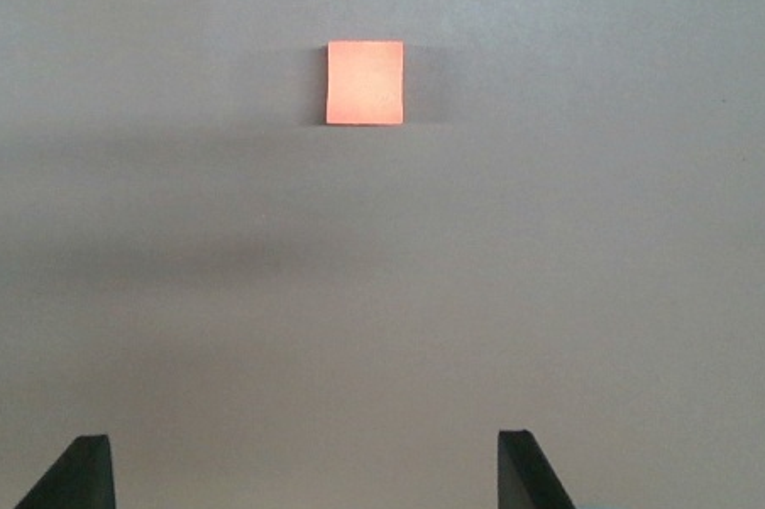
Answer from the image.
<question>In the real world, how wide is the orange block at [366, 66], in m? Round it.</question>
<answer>0.06</answer>
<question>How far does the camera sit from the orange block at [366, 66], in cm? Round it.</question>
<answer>52</answer>
